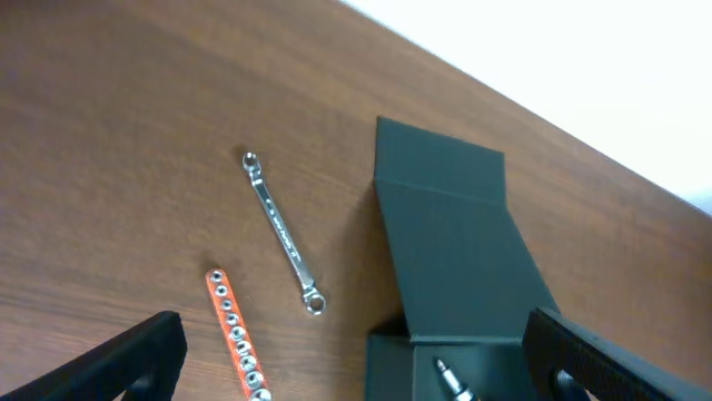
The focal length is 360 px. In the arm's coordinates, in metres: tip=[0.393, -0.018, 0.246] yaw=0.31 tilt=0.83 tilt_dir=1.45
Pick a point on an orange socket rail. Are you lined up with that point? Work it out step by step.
Orange socket rail: pixel (240, 349)
Spot straight below the gripper: (238, 311)
Offset right in the image ≈ 0.004 m
Offset up in the image ≈ -0.030 m
Image right, in the arm's axes = (cos(yaw), sin(yaw)) = (cos(0.31), sin(0.31)) = (0.952, 0.305)
Image up, in the arm's axes = (-sin(yaw), cos(yaw)) = (-0.305, 0.952)
Move = offset right × image right + offset up × image up = 0.004 × (0.952, 0.305) + (-0.030) × (-0.305, 0.952) = (0.013, -0.027) m
New position = tip + move = (0.393, -0.018) + (0.013, -0.027) = (0.406, -0.045) m
Length of the move = √(0.013² + (-0.027)²) = 0.030 m
Lined up (within 0.02 m)? 0.030 ≥ 0.02, so no
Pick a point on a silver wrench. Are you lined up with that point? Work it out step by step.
Silver wrench: pixel (315, 301)
Spot straight below the gripper: (238, 311)
Offset right in the image ≈ 0.075 m
Offset up in the image ≈ 0.010 m
Image right, in the arm's axes = (cos(yaw), sin(yaw)) = (cos(0.31), sin(0.31)) = (0.952, 0.305)
Image up, in the arm's axes = (-sin(yaw), cos(yaw)) = (-0.305, 0.952)
Move = offset right × image right + offset up × image up = 0.075 × (0.952, 0.305) + 0.010 × (-0.305, 0.952) = (0.068, 0.032) m
New position = tip + move = (0.393, -0.018) + (0.068, 0.032) = (0.461, 0.014) m
Length of the move = √(0.068² + 0.032²) = 0.075 m
Lined up (within 0.02 m)? 0.075 ≥ 0.02, so no
